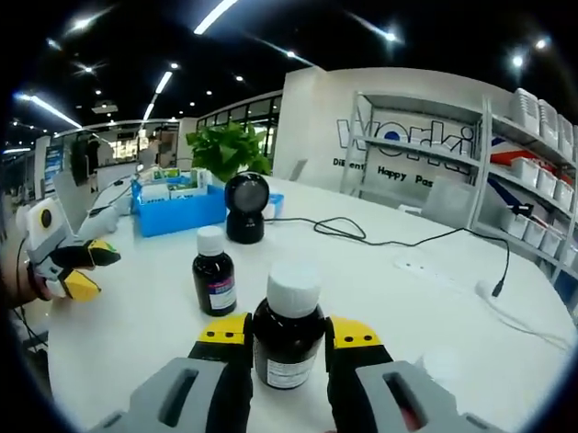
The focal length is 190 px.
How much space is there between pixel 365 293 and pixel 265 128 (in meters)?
4.620

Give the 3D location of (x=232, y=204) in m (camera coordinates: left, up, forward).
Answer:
(0.108, 0.023, 0.357)

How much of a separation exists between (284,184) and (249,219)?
80.8cm

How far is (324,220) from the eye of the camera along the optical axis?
0.555 metres

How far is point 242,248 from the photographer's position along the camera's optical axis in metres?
0.356

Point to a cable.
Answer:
(406, 244)

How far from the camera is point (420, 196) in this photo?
6.716 ft

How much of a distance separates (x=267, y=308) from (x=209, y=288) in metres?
0.109

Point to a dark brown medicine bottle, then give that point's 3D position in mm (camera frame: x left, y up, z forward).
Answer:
(289,340), at (1, -65, 87)

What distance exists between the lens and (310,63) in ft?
8.234

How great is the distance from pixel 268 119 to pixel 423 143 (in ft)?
11.132

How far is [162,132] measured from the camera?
5165 mm

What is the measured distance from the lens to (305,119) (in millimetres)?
2920

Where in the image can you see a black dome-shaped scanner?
(246, 206)

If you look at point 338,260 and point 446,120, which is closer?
point 338,260

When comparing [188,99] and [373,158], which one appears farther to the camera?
[188,99]

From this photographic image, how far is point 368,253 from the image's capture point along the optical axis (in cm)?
38.3

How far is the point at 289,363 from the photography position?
9.1 centimetres

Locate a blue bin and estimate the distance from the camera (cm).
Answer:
[179, 206], 38.1 cm

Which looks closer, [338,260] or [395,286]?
[395,286]

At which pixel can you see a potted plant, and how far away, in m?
[228, 149], 0.641 m

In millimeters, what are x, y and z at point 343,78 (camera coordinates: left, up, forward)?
(-839, 2220, 2455)
